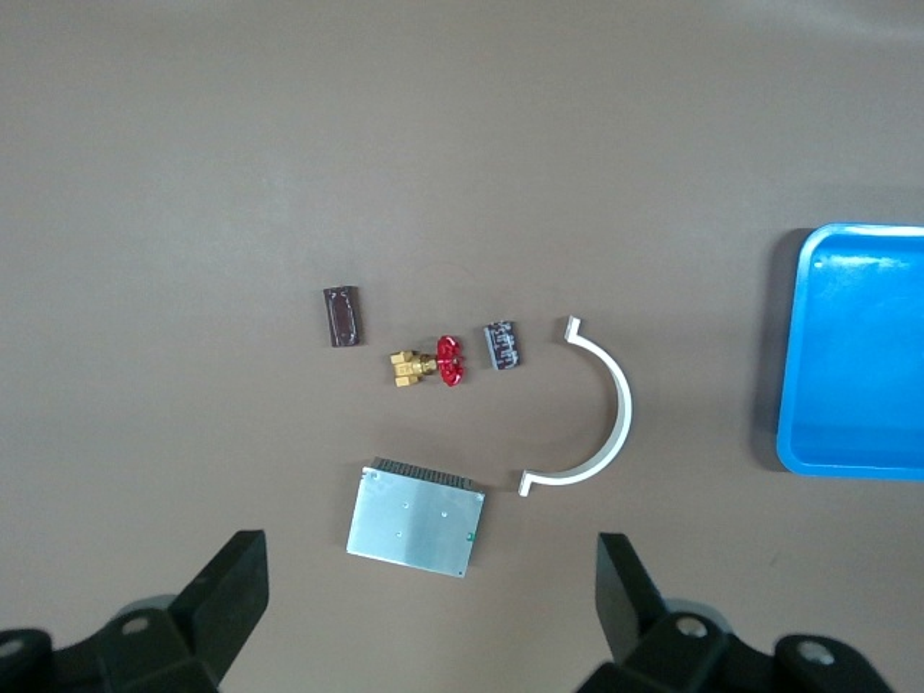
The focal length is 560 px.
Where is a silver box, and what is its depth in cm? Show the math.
Location: (415, 516)
Opposite edges: (357, 503), (475, 530)
Apparent size = √((475 - 357)² + (530 - 503)²) = 121 px
Physical size ≈ 12.7 cm
Distance from the camera = focal length × physical size / apparent size = 560 × 12.7 / 121 = 58.8 cm
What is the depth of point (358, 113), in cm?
57.2
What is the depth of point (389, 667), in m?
0.649
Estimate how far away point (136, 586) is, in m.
0.637
